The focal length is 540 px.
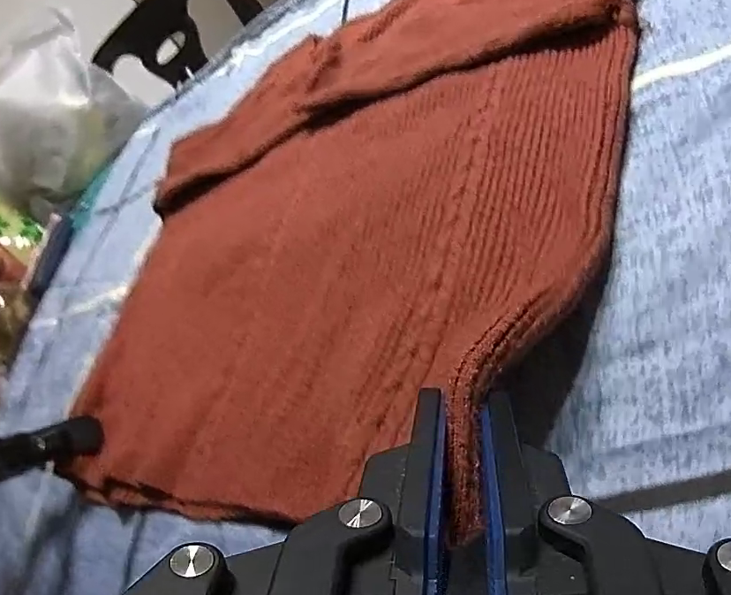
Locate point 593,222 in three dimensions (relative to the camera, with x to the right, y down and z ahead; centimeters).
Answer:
(6.7, -2.2, 15.0)

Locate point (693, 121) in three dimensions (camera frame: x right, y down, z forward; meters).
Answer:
(0.107, -0.058, 0.150)

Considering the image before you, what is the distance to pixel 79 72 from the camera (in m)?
0.826

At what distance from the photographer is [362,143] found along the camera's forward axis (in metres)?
0.270

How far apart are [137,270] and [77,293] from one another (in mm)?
155

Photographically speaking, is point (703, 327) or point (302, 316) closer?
point (703, 327)

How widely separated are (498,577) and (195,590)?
44mm

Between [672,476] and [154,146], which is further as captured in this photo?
[154,146]

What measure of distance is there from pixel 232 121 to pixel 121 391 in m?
0.236

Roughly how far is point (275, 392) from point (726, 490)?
0.154m

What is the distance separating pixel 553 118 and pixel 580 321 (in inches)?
3.43

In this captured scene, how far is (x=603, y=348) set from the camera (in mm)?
133

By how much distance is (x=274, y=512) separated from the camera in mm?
169

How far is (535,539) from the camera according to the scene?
73mm

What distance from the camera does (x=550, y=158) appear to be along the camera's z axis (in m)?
0.176

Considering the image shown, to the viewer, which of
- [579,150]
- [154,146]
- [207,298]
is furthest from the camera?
[154,146]

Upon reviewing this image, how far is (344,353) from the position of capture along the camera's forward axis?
18.7 cm

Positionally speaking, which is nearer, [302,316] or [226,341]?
[302,316]

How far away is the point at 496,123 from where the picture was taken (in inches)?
8.08

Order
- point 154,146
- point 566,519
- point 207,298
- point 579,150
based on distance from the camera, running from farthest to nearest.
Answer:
point 154,146
point 207,298
point 579,150
point 566,519

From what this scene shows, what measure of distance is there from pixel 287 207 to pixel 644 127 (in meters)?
0.179

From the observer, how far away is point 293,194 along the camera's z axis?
28.4cm

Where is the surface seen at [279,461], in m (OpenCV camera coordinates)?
(-0.030, 0.055, 0.179)
